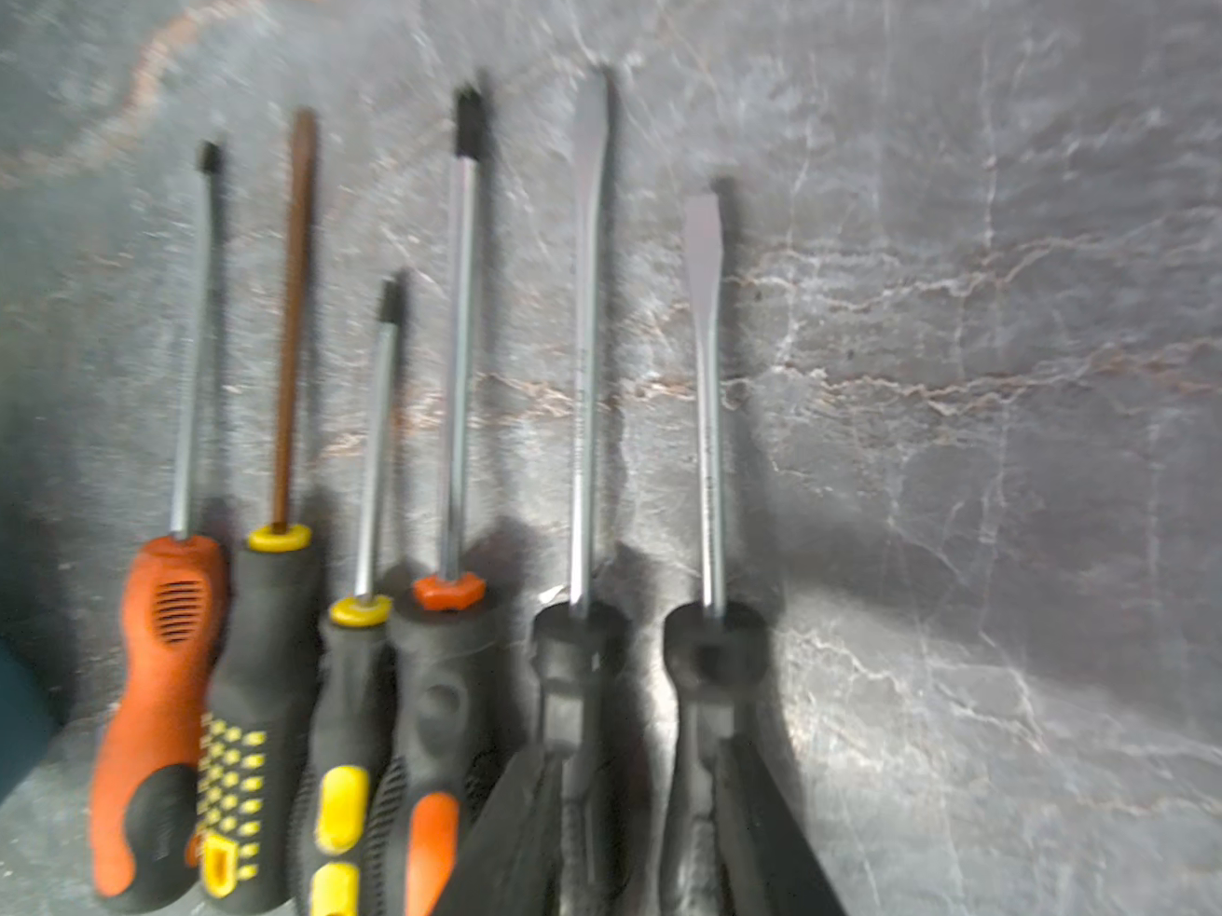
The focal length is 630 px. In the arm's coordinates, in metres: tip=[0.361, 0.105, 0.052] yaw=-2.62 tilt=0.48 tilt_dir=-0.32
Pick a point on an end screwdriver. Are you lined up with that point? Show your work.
End screwdriver: at (442, 773)
Spot straight below the gripper: (677, 709)
Gap right in the image ≈ -0.052 m
Gap up in the image ≈ -0.022 m
Image right, in the arm's axes = (cos(yaw), sin(yaw)) = (cos(-2.62), sin(-2.62)) = (-0.867, -0.498)
Image up, in the arm's axes = (-sin(yaw), cos(yaw)) = (0.498, -0.867)
Move = gap right × image right + gap up × image up = -0.052 × (-0.867, -0.498) + (-0.022) × (0.498, -0.867) = (0.034, 0.045) m
Target = tip + move = (0.361, 0.105) + (0.034, 0.045) = (0.395, 0.150) m
Distance to move = √(0.034² + 0.045²) = 0.056 m
Lined up (within 0.02 m)? 0.056 ≥ 0.02, so no
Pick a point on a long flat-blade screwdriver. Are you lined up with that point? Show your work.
Long flat-blade screwdriver: at (349, 731)
Spot straight below the gripper: (677, 709)
Gap right in the image ≈ -0.082 m
Gap up in the image ≈ -0.022 m
Image right, in the arm's axes = (cos(yaw), sin(yaw)) = (cos(-2.62), sin(-2.62)) = (-0.867, -0.498)
Image up, in the arm's axes = (-sin(yaw), cos(yaw)) = (0.498, -0.867)
Move = gap right × image right + gap up × image up = -0.082 × (-0.867, -0.498) + (-0.022) × (0.498, -0.867) = (0.060, 0.060) m
Target = tip + move = (0.361, 0.105) + (0.060, 0.060) = (0.421, 0.165) m
Distance to move = √(0.060² + 0.060²) = 0.085 m
Lined up (within 0.02 m)? 0.085 ≥ 0.02, so no
